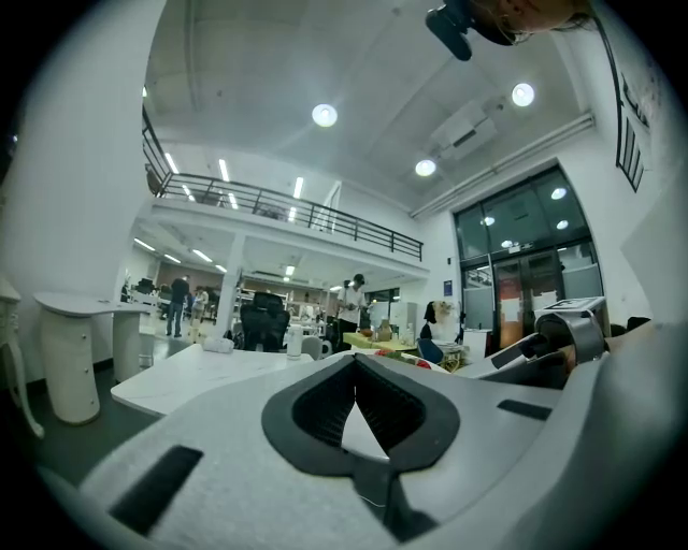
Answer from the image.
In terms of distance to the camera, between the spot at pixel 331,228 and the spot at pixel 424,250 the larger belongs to the spot at pixel 424,250.
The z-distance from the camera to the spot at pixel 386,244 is 16 ft.
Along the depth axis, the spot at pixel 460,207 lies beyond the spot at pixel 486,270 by 3 ft.
